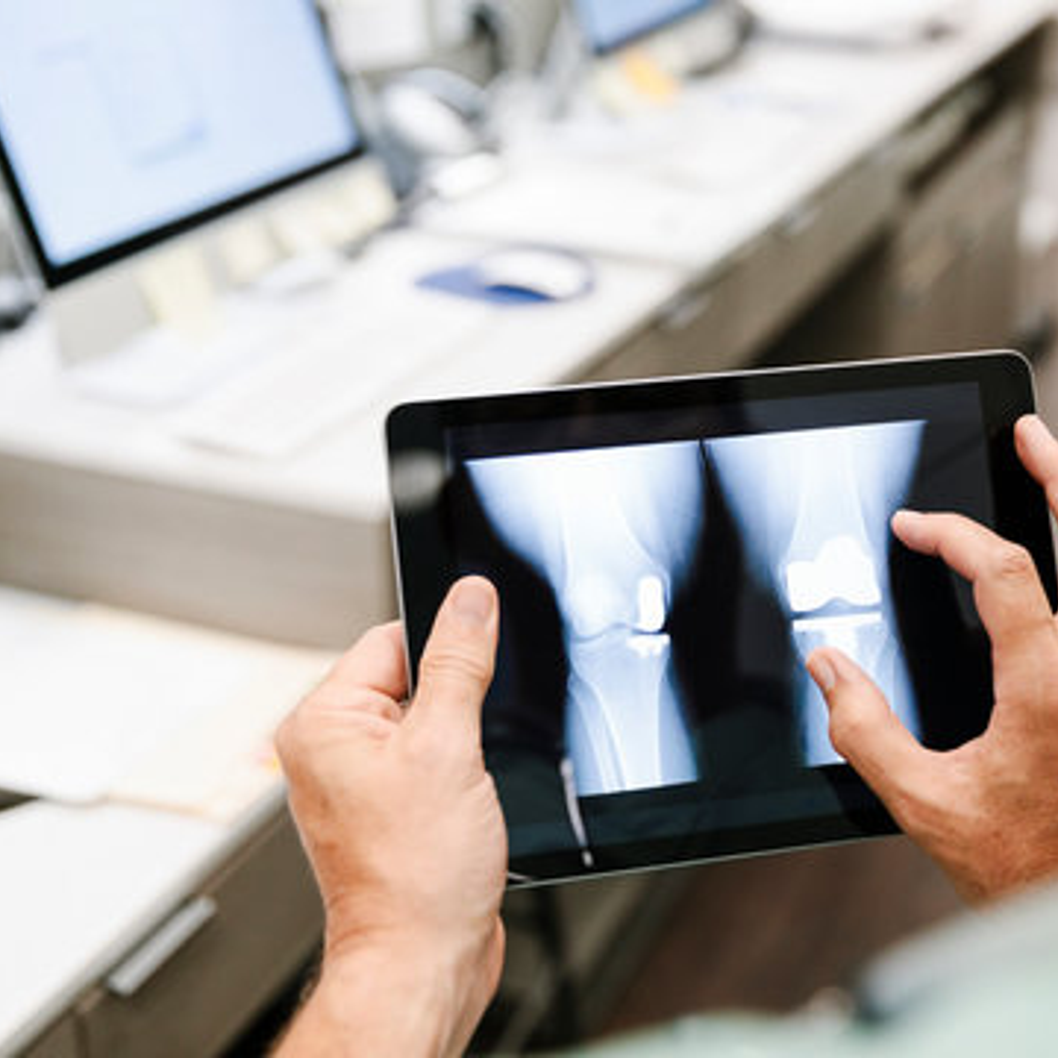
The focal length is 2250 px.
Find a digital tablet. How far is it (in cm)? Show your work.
Location: (706, 589)
Opposite edges: (412, 659), (1035, 483)
Apparent span = sqrt((1035 - 412)^2 + (659 - 483)^2) = 647 px
Actual span ≈ 23.8 cm
Distance from the camera = focal length * actual span / apparent span = 2250 * 23.8 / 647 = 82.8 cm
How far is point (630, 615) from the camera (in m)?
0.83
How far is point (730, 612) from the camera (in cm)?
83.1
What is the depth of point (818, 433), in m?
0.83
